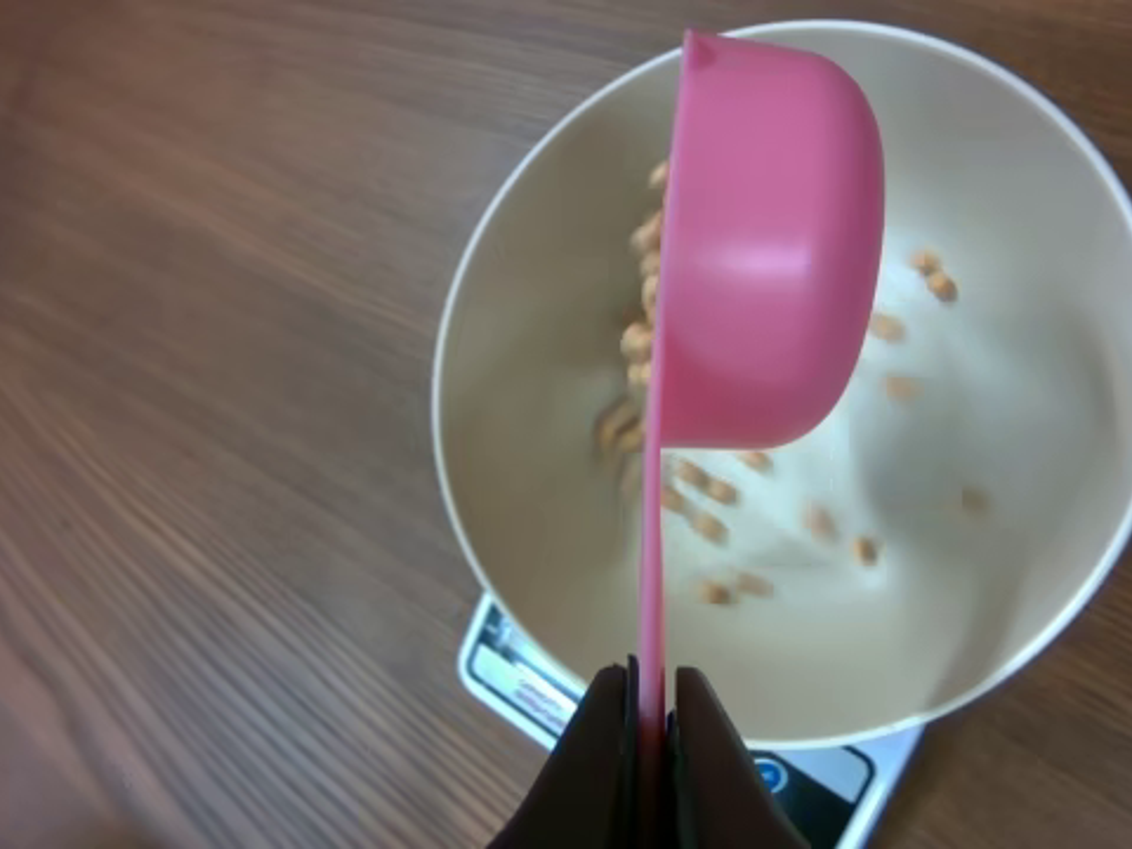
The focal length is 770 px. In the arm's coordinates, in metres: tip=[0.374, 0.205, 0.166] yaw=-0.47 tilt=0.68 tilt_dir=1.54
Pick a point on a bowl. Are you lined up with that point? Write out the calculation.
Bowl: at (986, 472)
Going straight down, the gripper lands at: (801, 627)
Offset right in the image ≈ 0.050 m
Offset up in the image ≈ 0.042 m
Image right, in the arm's axes = (cos(yaw), sin(yaw)) = (cos(-0.47), sin(-0.47)) = (0.892, -0.453)
Image up, in the arm's axes = (-sin(yaw), cos(yaw)) = (0.453, 0.892)
Move = offset right · image right + offset up · image up = 0.050 · (0.892, -0.453) + 0.042 · (0.453, 0.892) = (0.064, 0.015) m
Target = tip + move = (0.374, 0.205) + (0.064, 0.015) = (0.438, 0.220) m
Length of the move = √(0.064² + 0.015²) = 0.066 m
Lined up (within 0.02 m)? 0.066 ≥ 0.02, so no
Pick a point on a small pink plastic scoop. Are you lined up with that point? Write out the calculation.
Small pink plastic scoop: at (779, 168)
Going straight down, the gripper lands at: (801, 627)
Offset right in the image ≈ 0.016 m, after correcting for the viewing angle (in raw pixels, the point is left of the landing spot)
Offset up in the image ≈ 0.072 m
Image right, in the arm's axes = (cos(yaw), sin(yaw)) = (cos(-0.47), sin(-0.47)) = (0.892, -0.453)
Image up, in the arm's axes = (-sin(yaw), cos(yaw)) = (0.453, 0.892)
Move = offset right · image right + offset up · image up = 0.016 · (0.892, -0.453) + 0.072 · (0.453, 0.892) = (0.047, 0.057) m
Target = tip + move = (0.374, 0.205) + (0.047, 0.057) = (0.421, 0.262) m
Length of the move = √(0.047² + 0.057²) = 0.074 m
Lined up (within 0.02 m)? 0.074 ≥ 0.02, so no
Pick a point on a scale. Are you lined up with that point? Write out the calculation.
Scale: at (831, 786)
Going straight down, the gripper lands at: (801, 627)
Offset right in the image ≈ 0.003 m
Offset up in the image ≈ -0.049 m
Image right, in the arm's axes = (cos(yaw), sin(yaw)) = (cos(-0.47), sin(-0.47)) = (0.892, -0.453)
Image up, in the arm's axes = (-sin(yaw), cos(yaw)) = (0.453, 0.892)
Move = offset right · image right + offset up · image up = 0.003 · (0.892, -0.453) + (-0.049) · (0.453, 0.892) = (-0.020, -0.045) m
Target = tip + move = (0.374, 0.205) + (-0.020, -0.045) = (0.354, 0.160) m
Length of the move = √((-0.020)² + (-0.045)²) = 0.049 m
Lined up (within 0.02 m)? 0.049 ≥ 0.02, so no
